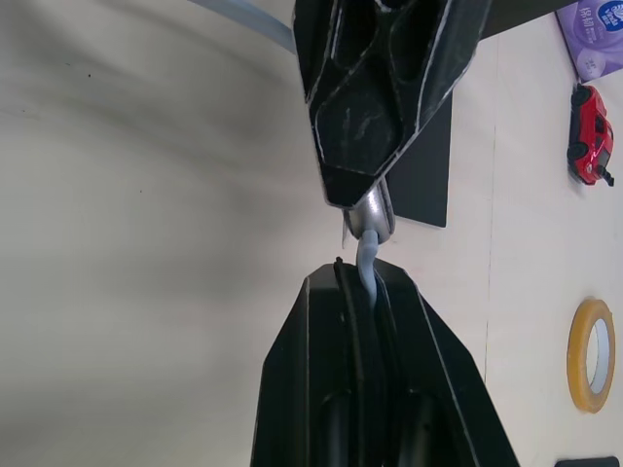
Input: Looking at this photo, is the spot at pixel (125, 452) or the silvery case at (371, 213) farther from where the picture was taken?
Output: the spot at pixel (125, 452)
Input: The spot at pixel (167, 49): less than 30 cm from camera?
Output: yes
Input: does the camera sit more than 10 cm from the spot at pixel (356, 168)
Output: no
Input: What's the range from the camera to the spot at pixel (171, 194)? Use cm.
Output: roughly 13.0 cm
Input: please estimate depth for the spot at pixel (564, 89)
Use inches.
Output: roughly 14.5 in
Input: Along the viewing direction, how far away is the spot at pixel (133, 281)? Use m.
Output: roughly 0.121 m
